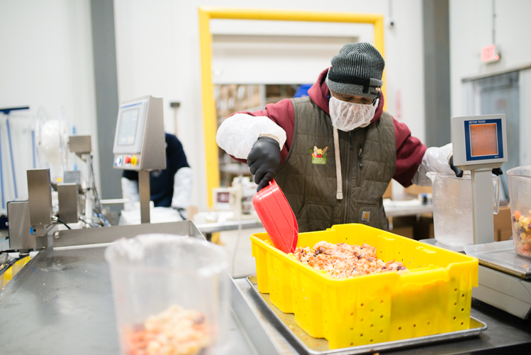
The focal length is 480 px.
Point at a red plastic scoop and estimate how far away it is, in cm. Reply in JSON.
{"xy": [276, 217], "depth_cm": 134.2}
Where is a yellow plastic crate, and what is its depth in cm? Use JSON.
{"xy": [370, 292], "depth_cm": 102.5}
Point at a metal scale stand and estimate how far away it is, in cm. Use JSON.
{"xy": [141, 143], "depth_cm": 184.8}
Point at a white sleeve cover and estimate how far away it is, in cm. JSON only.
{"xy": [247, 133], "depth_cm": 155.6}
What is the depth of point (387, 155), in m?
1.90
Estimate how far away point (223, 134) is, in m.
1.66
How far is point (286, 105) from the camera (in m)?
1.85
